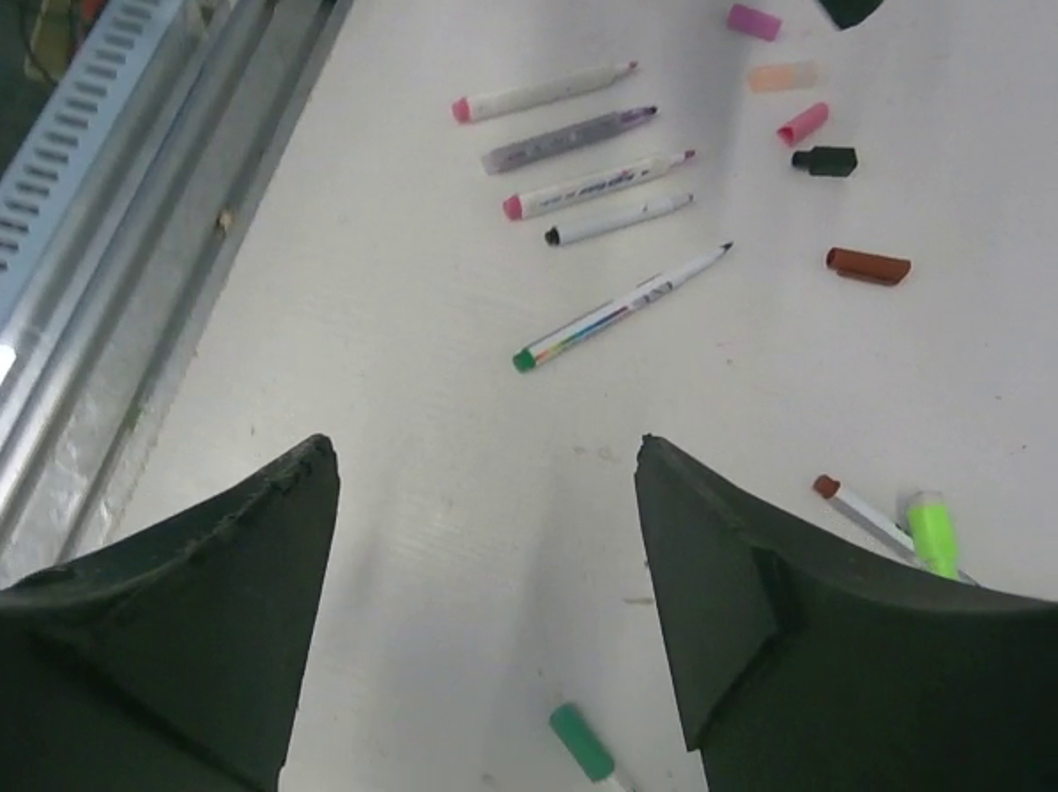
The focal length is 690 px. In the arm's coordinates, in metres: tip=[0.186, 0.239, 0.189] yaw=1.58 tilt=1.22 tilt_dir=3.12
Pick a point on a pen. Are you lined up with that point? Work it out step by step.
Pen: pixel (552, 345)
Going straight down, the gripper lands at: (461, 536)
Gap right in the image ≈ 0.042 m
Gap up in the image ≈ 0.090 m
Image right, in the arm's axes = (cos(yaw), sin(yaw)) = (cos(1.58), sin(1.58)) = (-0.009, 1.000)
Image up, in the arm's axes = (-sin(yaw), cos(yaw)) = (-1.000, -0.009)
Move = gap right × image right + gap up × image up = 0.042 × (-0.009, 1.000) + 0.090 × (-1.000, -0.009) = (-0.090, 0.041) m
Target = tip + move = (0.186, 0.239) + (-0.090, 0.041) = (0.096, 0.280) m
Length of the move = √((-0.090)² + 0.041²) = 0.099 m
Lined up (within 0.02 m)? 0.099 ≥ 0.02, so no
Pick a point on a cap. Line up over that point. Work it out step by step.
Cap: pixel (823, 159)
Going straight down, the gripper lands at: (461, 536)
Gap right in the image ≈ 0.196 m
Gap up in the image ≈ 0.203 m
Image right, in the arm's axes = (cos(yaw), sin(yaw)) = (cos(1.58), sin(1.58)) = (-0.009, 1.000)
Image up, in the arm's axes = (-sin(yaw), cos(yaw)) = (-1.000, -0.009)
Move = gap right × image right + gap up × image up = 0.196 × (-0.009, 1.000) + 0.203 × (-1.000, -0.009) = (-0.205, 0.194) m
Target = tip + move = (0.186, 0.239) + (-0.205, 0.194) = (-0.019, 0.433) m
Length of the move = √((-0.205)² + 0.194²) = 0.282 m
Lined up before moving (within 0.02 m)? 0.282 ≥ 0.02, so no
